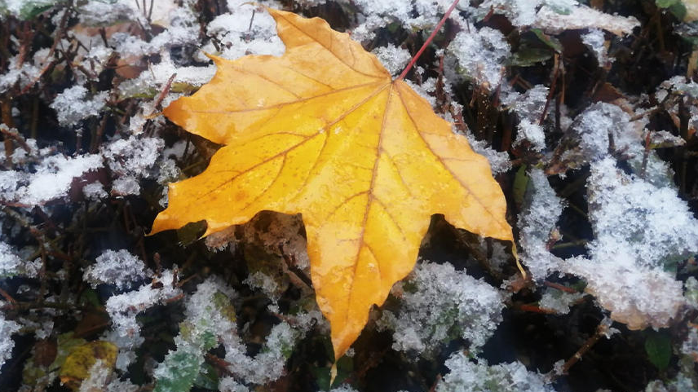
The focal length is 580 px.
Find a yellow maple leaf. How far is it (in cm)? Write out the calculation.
Position in the image: (331, 164)
Opposite edges: (201, 88), (510, 240)
Apparent size = sqrt((510 - 201)^2 + (240 - 88)^2) = 344 px
Actual size ≈ 12.2 cm
Distance from the camera = focal length * actual size / apparent size = 580 * 12.2 / 344 = 20.6 cm
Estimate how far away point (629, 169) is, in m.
0.232
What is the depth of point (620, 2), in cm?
29.8
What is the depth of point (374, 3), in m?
0.286
